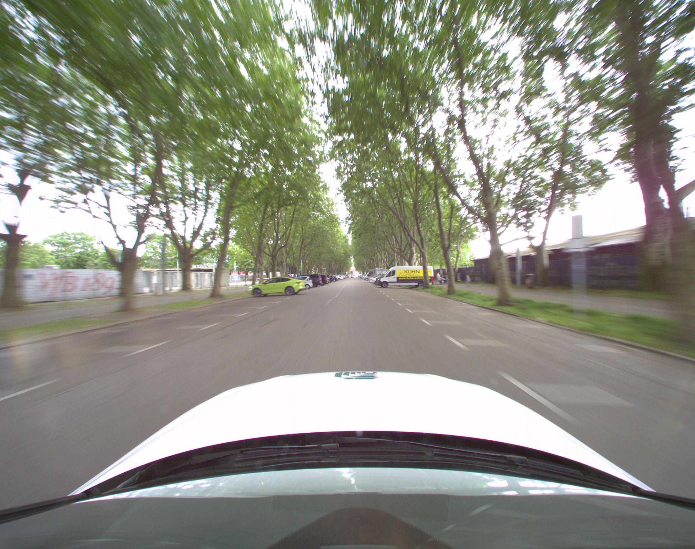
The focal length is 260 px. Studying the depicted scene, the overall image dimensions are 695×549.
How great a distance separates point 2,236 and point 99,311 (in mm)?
6533

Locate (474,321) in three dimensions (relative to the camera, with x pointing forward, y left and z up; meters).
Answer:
(8.76, -4.10, -1.61)

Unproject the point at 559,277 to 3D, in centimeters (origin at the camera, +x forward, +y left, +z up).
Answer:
(1991, -1583, -32)

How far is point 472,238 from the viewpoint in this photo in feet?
145

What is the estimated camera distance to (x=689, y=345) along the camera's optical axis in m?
5.49

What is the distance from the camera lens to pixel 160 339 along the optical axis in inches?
273

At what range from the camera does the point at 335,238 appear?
225 ft

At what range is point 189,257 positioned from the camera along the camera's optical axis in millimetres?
26882

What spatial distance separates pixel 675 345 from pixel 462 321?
176 inches

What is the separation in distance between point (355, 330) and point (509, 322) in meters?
5.41

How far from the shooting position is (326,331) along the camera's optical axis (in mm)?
7053

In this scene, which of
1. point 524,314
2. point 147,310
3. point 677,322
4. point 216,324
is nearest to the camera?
point 677,322

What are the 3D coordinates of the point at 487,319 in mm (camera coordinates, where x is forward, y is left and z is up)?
(9163, -4765, -1620)

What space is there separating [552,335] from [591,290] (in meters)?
12.6

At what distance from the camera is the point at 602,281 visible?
16.3 meters

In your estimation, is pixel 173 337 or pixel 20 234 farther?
pixel 20 234

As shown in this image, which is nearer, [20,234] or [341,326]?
[341,326]

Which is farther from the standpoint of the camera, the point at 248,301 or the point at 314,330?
the point at 248,301

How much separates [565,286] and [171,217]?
3700cm

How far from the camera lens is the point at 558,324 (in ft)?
28.0

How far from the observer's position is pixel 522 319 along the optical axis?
9574 mm

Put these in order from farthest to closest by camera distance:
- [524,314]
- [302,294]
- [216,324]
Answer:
1. [302,294]
2. [524,314]
3. [216,324]

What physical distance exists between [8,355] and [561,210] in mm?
34958
